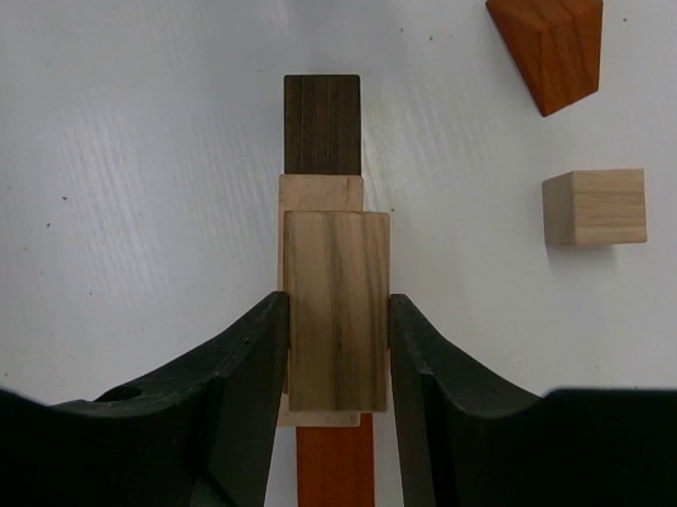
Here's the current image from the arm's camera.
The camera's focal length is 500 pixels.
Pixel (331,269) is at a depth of 14.6 centimeters.
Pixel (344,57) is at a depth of 21.7 centimeters.
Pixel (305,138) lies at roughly 18.8 centimeters from the camera.
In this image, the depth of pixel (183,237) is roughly 21.9 centimeters.
